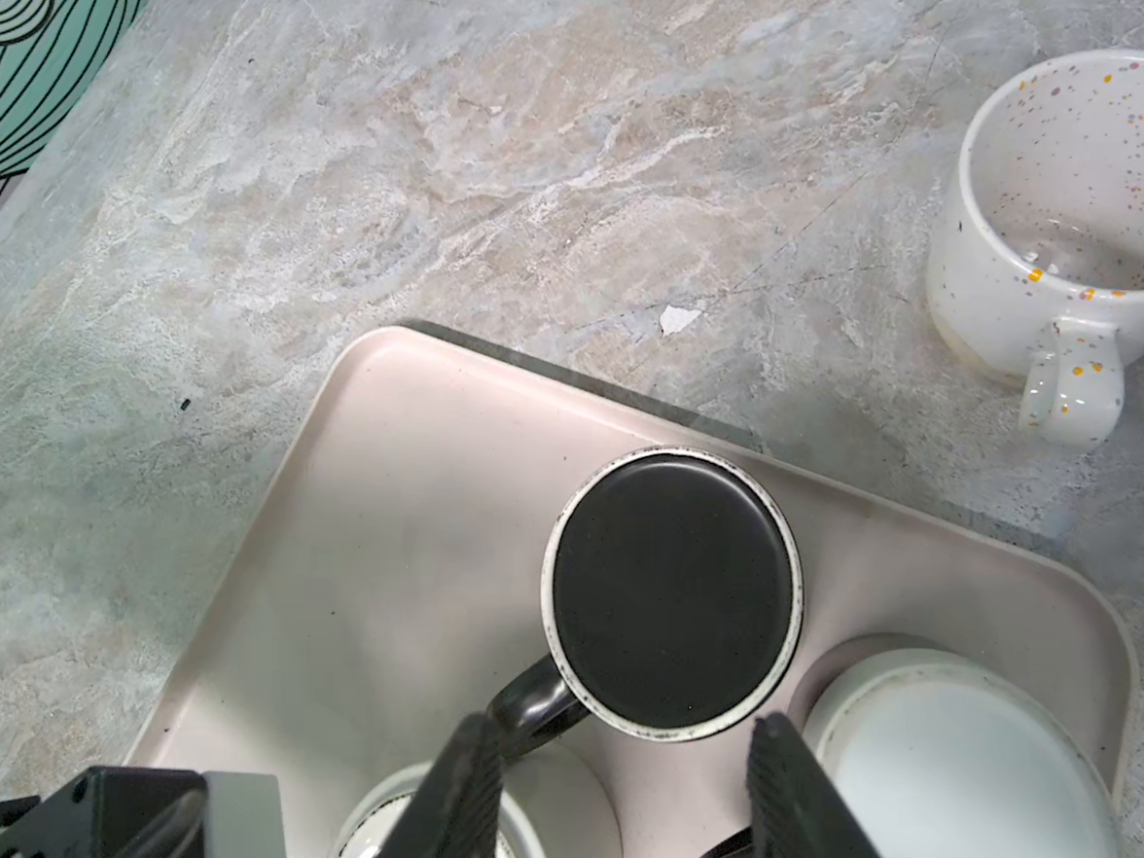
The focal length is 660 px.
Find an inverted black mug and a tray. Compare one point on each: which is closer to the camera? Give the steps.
Inverted black mug: at (670, 587), depth ≈ 19.7 cm
Tray: at (366, 506), depth ≈ 34.0 cm
Depths: 19.7 < 34.0
Closer: inverted black mug
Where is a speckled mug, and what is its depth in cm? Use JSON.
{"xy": [1104, 182], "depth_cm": 26.7}
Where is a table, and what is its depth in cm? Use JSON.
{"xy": [568, 102], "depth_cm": 40.6}
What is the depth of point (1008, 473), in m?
0.273
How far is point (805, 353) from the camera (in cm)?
31.3
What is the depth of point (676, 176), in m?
0.367
